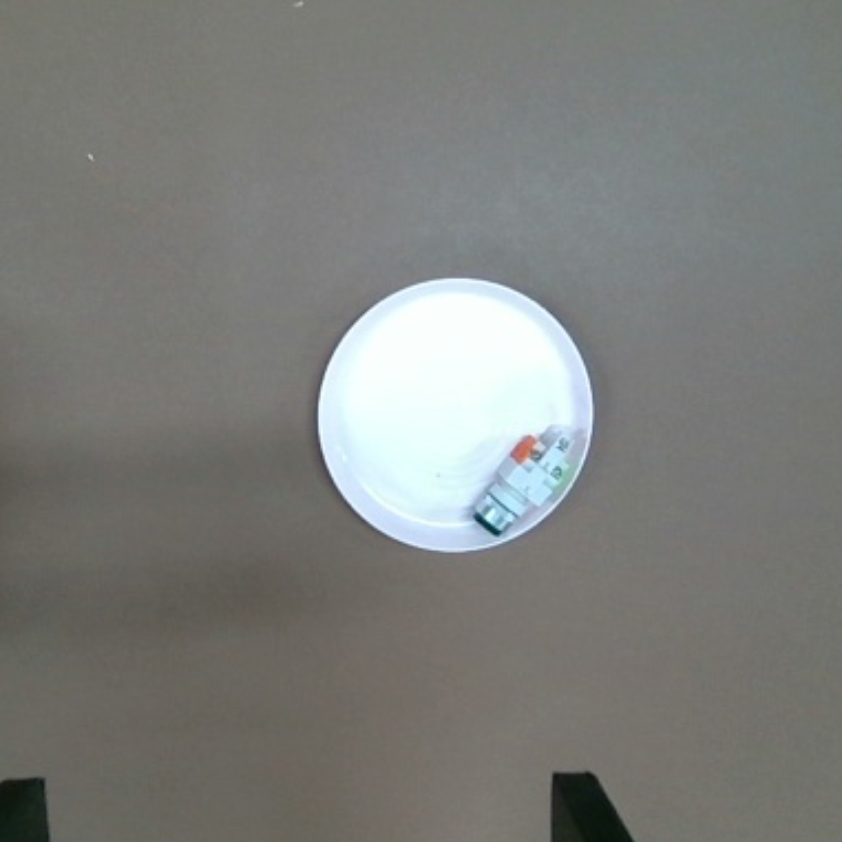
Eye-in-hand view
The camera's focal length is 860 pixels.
[request] Checking alignment with the plate at (416, 387): does the arm go left or right? Use a full sentence.
[reply] In this image, the plate at (416, 387) sits on the gripper's right.
[request] To aim straight at the plate at (416, 387), how far up or down in the gripper's own frame should the gripper travel (centimeters)? Use a full sentence.
[reply] The vertical component of the plate at (416, 387)'s offset from the gripper axis, in the wrist image, is 7.4 centimeters up.
[request] How far ahead of the fingertips, in the direction they point, is the plate at (416, 387) (centimeters)? Use a full sentence.
[reply] Counting only the direction the gripper points, the plate at (416, 387) is ahead of the jaw tips by 43.3 centimeters.
